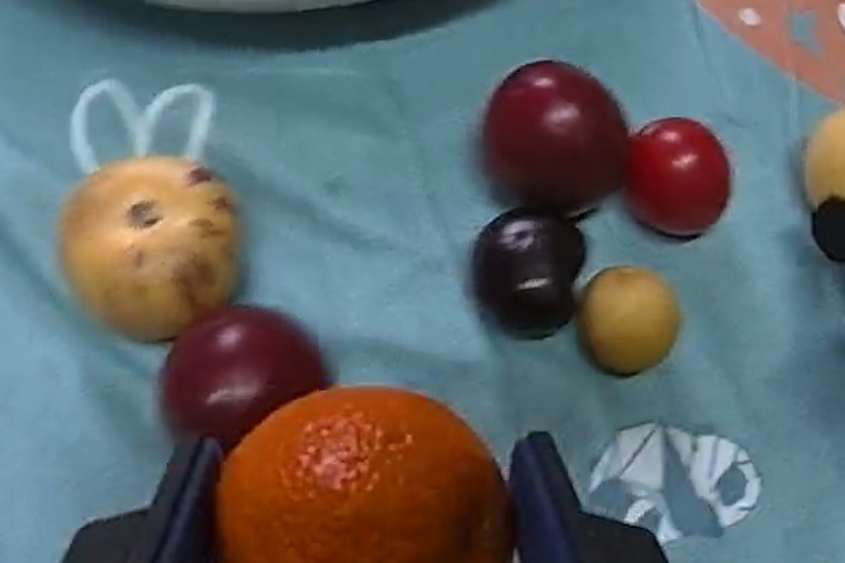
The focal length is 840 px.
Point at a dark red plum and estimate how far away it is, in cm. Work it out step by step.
Location: (239, 373)
Edges: (164, 419), (302, 328)
Apparent size = √((302 − 164)² + (419 − 328)²) = 165 px
Real size ≈ 3.5 cm
Depth = focal length × real size ÷ apparent size = 840 × 3.5 ÷ 165 = 17.8 cm
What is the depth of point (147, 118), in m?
0.226
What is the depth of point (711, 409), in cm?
20.1
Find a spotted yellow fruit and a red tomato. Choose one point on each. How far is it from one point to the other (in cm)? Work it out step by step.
Spotted yellow fruit: pixel (151, 244), depth ≈ 18.4 cm
Red tomato: pixel (676, 172), depth ≈ 20.5 cm
Offset across the image ≈ 13.0 cm
Depth offset = 20.5 − 18.4 = 2.1 cm
Straight-line distance = √(offset across the image² + depth offset²) = √(13.0² + 2.1²) = 13.2 cm
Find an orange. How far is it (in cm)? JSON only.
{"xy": [364, 560], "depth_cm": 9.9}
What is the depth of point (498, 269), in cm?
19.7
